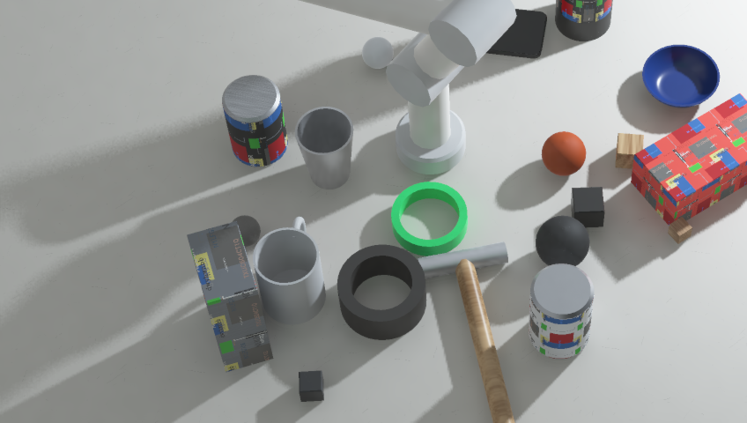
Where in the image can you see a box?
(695, 163)

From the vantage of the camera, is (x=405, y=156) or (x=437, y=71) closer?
(x=437, y=71)

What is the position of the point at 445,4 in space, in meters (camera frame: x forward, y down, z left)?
(1.947, -0.234, -0.081)

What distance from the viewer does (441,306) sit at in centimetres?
212.5

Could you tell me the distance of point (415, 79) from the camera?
6.765ft

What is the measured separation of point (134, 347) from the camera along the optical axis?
6.950 ft

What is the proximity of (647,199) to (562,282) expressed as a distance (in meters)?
0.239

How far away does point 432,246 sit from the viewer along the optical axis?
214.3 centimetres

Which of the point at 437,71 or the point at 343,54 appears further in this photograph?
the point at 343,54

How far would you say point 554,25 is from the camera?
7.692 feet

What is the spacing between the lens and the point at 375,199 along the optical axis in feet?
7.258

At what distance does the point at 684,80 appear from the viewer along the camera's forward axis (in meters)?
2.279

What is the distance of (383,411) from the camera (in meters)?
2.054

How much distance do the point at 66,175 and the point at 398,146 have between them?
1.441 ft

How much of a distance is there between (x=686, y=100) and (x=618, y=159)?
0.460 ft

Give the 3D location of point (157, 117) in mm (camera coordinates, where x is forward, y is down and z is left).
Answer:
(2300, -125, 289)

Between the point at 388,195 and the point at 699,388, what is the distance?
466 mm

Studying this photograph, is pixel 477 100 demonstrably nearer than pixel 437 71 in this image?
No
